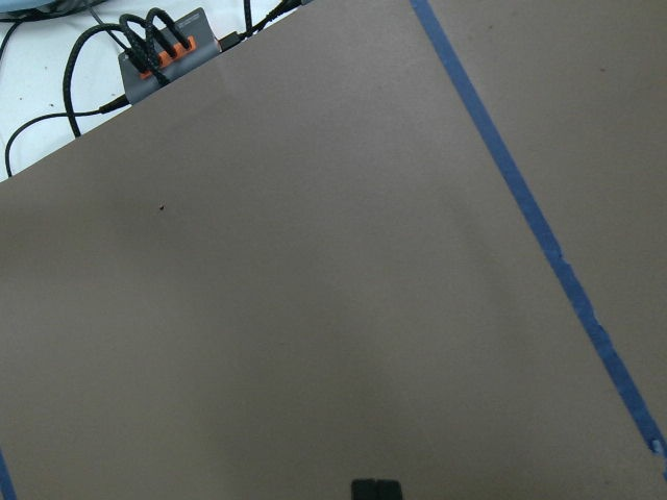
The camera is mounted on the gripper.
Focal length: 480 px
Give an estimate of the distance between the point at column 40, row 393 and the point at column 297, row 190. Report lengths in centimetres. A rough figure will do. Approx. 23 cm.
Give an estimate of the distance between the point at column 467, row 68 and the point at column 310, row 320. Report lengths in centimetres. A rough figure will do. Approx. 19 cm.
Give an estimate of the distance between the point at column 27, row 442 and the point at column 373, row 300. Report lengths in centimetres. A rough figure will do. Approx. 26 cm.
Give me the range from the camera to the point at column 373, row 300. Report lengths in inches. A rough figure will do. Approx. 12 in.
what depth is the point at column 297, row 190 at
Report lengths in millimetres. Approx. 321 mm.
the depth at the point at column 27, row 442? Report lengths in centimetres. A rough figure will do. Approx. 34 cm.
